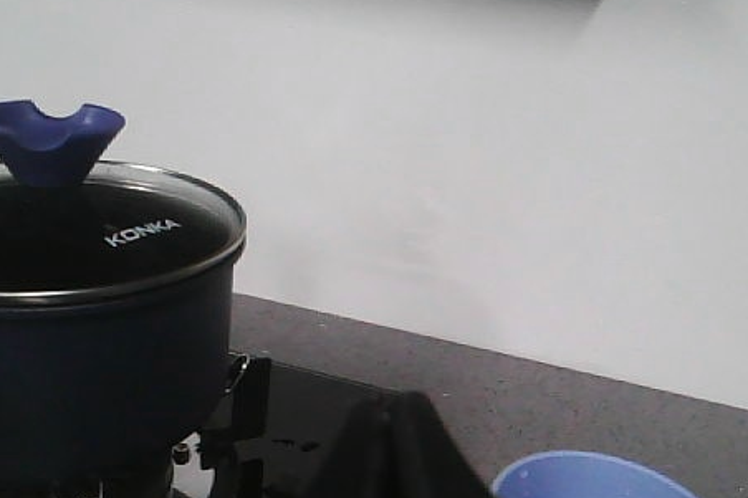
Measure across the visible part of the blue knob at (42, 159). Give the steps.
Physical size ≈ 3.1 cm
Edge pixels: (41, 185), (46, 114)
Apparent size = sqrt((46 - 41)^2 + (185 - 114)^2) = 71 px
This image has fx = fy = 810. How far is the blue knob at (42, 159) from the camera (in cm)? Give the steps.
Distance from the camera = focal length * physical size / apparent size = 810 * 3.1 / 71 = 35.4 cm
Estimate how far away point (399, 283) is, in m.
0.625
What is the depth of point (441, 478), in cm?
8.4
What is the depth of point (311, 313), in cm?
64.2
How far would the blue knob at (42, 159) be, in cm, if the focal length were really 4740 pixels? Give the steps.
Distance from the camera = focal length * physical size / apparent size = 4740 * 3.1 / 71 = 207.0 cm
